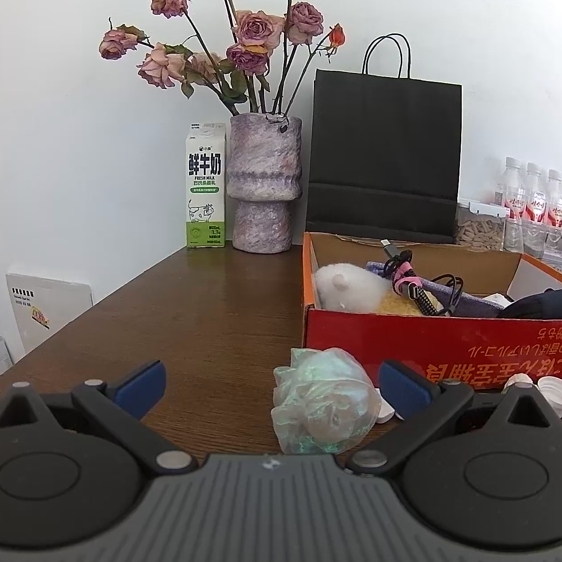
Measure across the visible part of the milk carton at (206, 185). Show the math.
Actual span: about 7.1 cm
Edge pixels: (186, 185), (225, 185)
Span in pixels = 225 - 186 = 39 px
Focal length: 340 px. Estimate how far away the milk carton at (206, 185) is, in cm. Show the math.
Distance from the camera = focal length * actual span / span in pixels = 340 * 7.1 / 39 = 61.9 cm
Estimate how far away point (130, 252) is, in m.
0.764
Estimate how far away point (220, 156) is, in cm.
56.6
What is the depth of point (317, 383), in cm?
16.9
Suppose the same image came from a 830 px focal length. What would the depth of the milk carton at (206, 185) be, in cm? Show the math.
Distance from the camera = focal length * actual span / span in pixels = 830 * 7.1 / 39 = 151.1 cm
